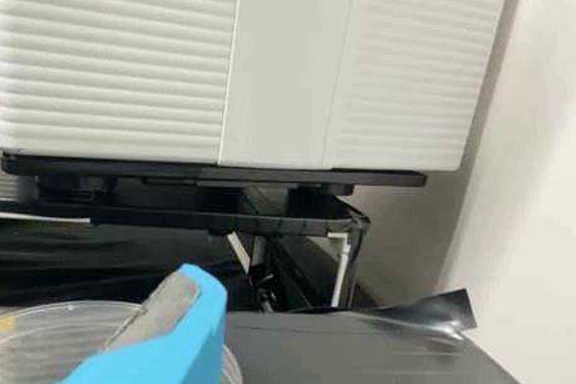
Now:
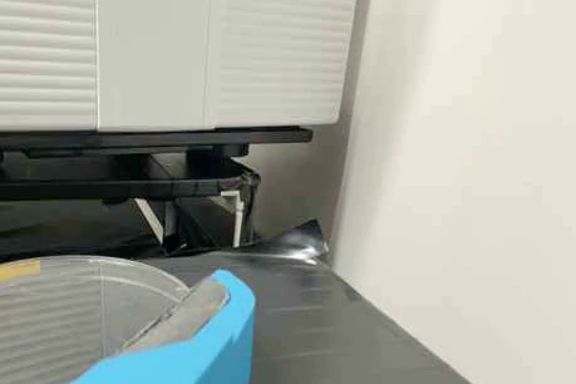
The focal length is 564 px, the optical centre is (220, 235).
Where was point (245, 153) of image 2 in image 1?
[350, 193]
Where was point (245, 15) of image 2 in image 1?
[376, 57]
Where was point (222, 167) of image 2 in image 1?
[324, 206]
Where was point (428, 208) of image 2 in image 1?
[561, 273]
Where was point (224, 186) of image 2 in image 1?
[332, 227]
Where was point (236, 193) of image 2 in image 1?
[344, 236]
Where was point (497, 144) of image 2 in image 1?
out of view
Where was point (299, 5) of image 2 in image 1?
[432, 49]
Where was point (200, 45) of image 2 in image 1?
[327, 85]
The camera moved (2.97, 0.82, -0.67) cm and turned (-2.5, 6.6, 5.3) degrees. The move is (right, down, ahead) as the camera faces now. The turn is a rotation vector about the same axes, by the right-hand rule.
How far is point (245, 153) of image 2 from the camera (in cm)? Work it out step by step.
Match in image 1: (350, 193)
Lens distortion: small
With the camera's turn undone = (350, 193) rotated by (2.5, -6.6, -5.3) degrees = (278, 161)
Disparity in x = 278 - 245 = 33 px
Pixels from centre = 278 - 220 = 58 px
Depth = (focal length · move right - pixels from centre · move ahead) / disparity = (564 · 2.97 - 58 · (-0.67)) / 33 = (1675.08 - (-38.86)) / 33 = 1713.94 / 33 = 51.9 cm
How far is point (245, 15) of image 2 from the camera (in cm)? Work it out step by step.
Match in image 1: (376, 57)
Lens distortion: small
With the camera's turn undone = (376, 57) rotated by (2.5, -6.6, -5.3) degrees = (292, 23)
Disparity in x = 292 - 245 = 47 px
Pixels from centre = 292 - 220 = 72 px
Depth = (focal length · move right - pixels from centre · move ahead) / disparity = (564 · 2.97 - 72 · (-0.67)) / 47 = (1675.08 - (-48.24)) / 47 = 1723.32 / 47 = 36.7 cm
